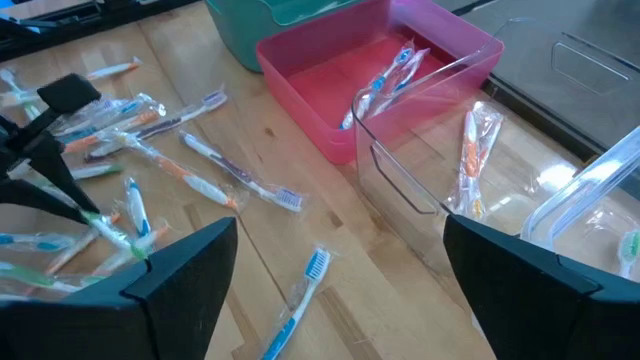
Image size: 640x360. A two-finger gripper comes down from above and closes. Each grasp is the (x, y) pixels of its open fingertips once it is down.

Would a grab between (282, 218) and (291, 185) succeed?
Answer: Yes

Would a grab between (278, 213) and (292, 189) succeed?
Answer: Yes

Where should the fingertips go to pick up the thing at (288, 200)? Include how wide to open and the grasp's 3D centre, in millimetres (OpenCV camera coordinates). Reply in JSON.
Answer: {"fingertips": [[276, 217], [292, 185]], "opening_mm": 41, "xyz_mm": [-35, 24, 343]}

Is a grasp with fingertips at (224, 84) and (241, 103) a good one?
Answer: No

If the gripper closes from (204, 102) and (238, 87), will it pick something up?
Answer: No

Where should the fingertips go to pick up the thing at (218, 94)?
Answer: [[206, 93], [224, 112]]

